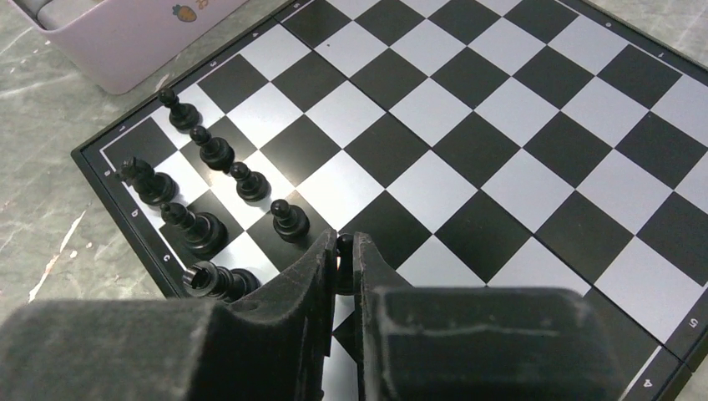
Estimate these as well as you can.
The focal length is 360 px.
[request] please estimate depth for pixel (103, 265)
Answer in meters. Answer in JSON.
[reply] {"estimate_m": 0.190}
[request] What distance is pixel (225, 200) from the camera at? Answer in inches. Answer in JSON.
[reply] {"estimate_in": 7.1}
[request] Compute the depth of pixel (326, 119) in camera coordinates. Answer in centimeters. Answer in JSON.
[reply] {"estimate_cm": 19.5}
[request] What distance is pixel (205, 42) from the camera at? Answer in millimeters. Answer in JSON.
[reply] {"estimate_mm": 245}
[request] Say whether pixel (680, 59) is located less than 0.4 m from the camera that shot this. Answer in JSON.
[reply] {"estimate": true}
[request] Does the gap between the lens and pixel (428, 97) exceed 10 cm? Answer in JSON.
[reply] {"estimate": true}
